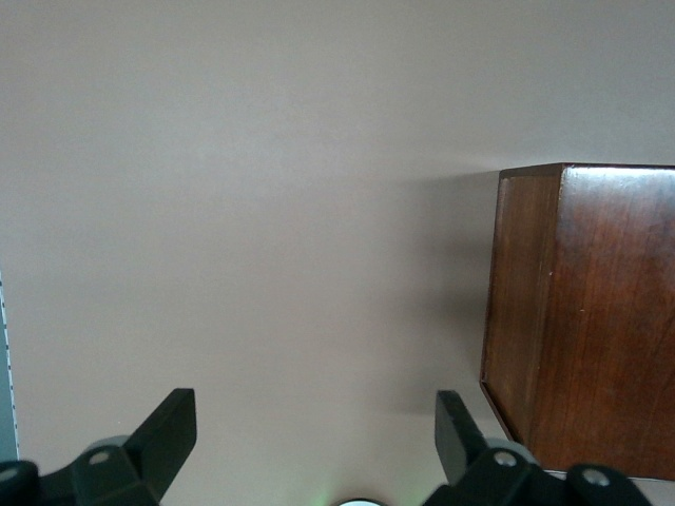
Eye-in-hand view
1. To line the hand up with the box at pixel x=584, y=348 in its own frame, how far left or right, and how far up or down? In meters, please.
0.271 m to the right, 0.059 m down
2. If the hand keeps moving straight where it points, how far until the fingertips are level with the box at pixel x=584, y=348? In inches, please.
about 10.5 in
